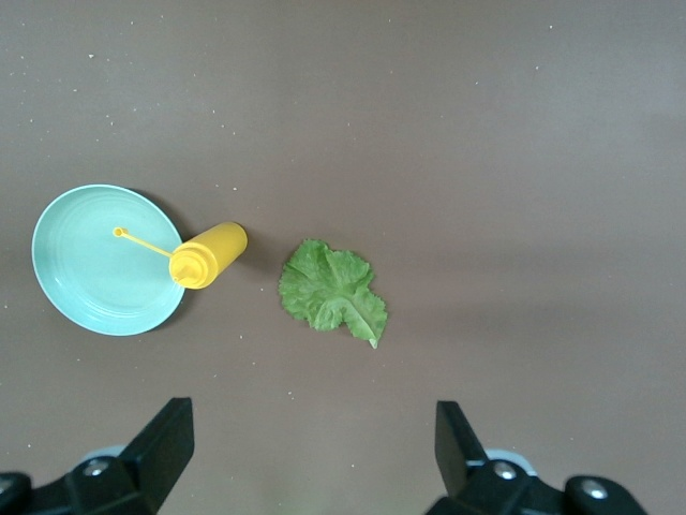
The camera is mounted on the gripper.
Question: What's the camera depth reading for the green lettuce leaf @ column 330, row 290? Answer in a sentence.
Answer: The green lettuce leaf @ column 330, row 290 lies at roughly 54.7 cm from the camera.

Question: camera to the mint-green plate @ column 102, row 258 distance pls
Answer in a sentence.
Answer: The picture puts the mint-green plate @ column 102, row 258 at a depth of 54.5 cm.

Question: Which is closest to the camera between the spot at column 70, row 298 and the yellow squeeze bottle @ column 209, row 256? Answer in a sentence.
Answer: Of the spot at column 70, row 298 and the yellow squeeze bottle @ column 209, row 256, the lower depth value goes to the yellow squeeze bottle @ column 209, row 256.

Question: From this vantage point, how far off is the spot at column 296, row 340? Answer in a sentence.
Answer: The camera sees the spot at column 296, row 340 at a depth of 57.4 cm.

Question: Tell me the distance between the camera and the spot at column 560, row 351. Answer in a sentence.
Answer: Looking through the camera, the spot at column 560, row 351 is about 57.2 cm away.

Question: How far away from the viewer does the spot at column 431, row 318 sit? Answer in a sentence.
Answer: Measured from the camera, the spot at column 431, row 318 is 56.3 cm away.

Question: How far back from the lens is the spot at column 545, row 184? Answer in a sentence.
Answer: By my estimate, the spot at column 545, row 184 is 52.0 cm from the camera.

